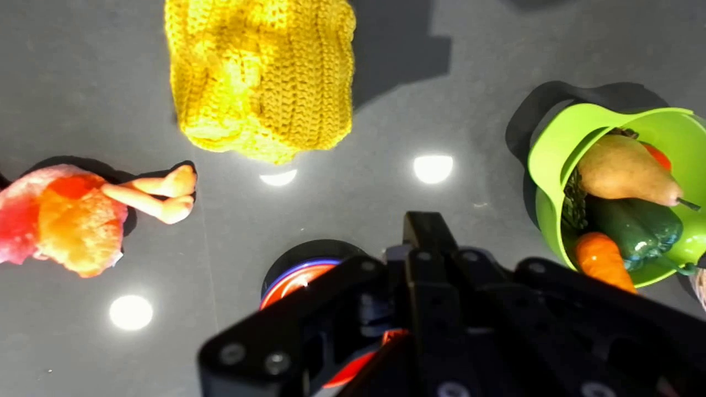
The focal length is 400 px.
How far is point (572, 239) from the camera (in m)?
0.422
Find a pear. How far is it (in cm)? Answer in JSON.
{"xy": [629, 167], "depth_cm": 38.0}
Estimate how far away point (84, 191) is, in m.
0.346
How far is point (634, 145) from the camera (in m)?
0.392
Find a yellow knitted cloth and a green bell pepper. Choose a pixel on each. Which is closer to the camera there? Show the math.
Yellow knitted cloth: pixel (265, 82), depth ≈ 34.1 cm
Green bell pepper: pixel (640, 226), depth ≈ 39.6 cm
Comparison: 34.1 < 39.6
Answer: yellow knitted cloth
